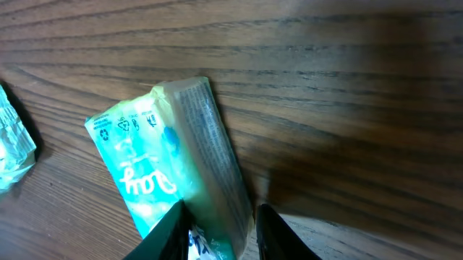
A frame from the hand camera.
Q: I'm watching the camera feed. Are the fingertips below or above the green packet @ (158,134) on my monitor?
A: In the picture, the fingertips are below the green packet @ (158,134).
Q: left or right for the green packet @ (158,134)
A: To center on the green packet @ (158,134), the arm must translate left.
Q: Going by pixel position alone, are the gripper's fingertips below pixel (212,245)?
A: No.
